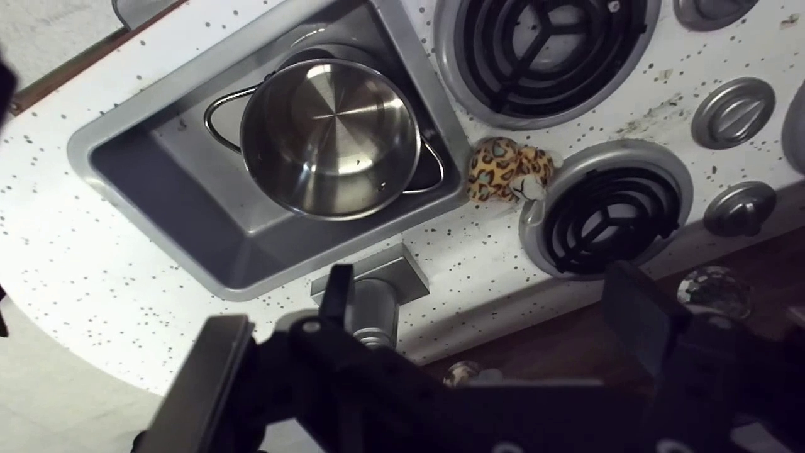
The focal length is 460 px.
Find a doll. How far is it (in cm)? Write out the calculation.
Pixel: (500, 169)
Edges: (468, 167), (553, 177)
Apparent size = √((553 − 468)² + (177 − 167)²) = 86 px
Actual size ≈ 6.2 cm
Distance from the camera = focal length × actual size / apparent size = 460 × 6.2 / 86 = 33.2 cm
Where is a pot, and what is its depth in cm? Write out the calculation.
Pixel: (330, 139)
Edges: (242, 117), (419, 160)
Apparent size = √((419 − 242)² + (160 − 117)²) = 182 px
Actual size ≈ 12.8 cm
Distance from the camera = focal length × actual size / apparent size = 460 × 12.8 / 182 = 32.4 cm
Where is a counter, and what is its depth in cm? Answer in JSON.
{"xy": [76, 251], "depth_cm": 37.9}
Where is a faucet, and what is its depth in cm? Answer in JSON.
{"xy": [376, 314], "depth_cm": 37.5}
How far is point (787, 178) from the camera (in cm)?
36.9
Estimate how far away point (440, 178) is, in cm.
35.7
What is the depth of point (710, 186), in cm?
37.3
